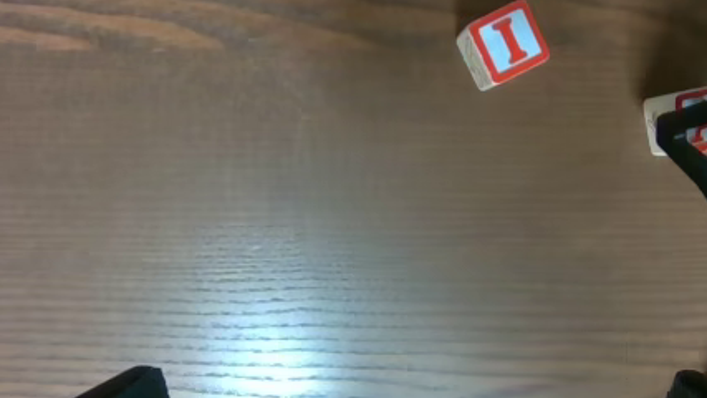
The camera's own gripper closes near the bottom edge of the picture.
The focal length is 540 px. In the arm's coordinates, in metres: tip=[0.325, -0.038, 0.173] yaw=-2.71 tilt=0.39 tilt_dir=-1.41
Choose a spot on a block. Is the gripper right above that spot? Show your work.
Block: pixel (500, 42)
Where the gripper would land: (370, 244)
Gap right in the picture ≈ 0.057 m
Gap up in the picture ≈ 0.097 m
Picture right, in the arm's axes = (cos(yaw), sin(yaw)) = (cos(-2.71), sin(-2.71)) = (-0.908, -0.418)
Picture up, in the arm's axes = (-sin(yaw), cos(yaw)) = (0.418, -0.908)
Move = gap right × picture right + gap up × picture up = 0.057 × (-0.908, -0.418) + 0.097 × (0.418, -0.908) = (-0.011, -0.112) m
Goal = tip + move = (0.325, -0.038) + (-0.011, -0.112) = (0.314, -0.150) m
Distance to move = √((-0.011)² + (-0.112)²) = 0.113 m
Lined up (within 0.02 m)? 0.113 ≥ 0.02, so no
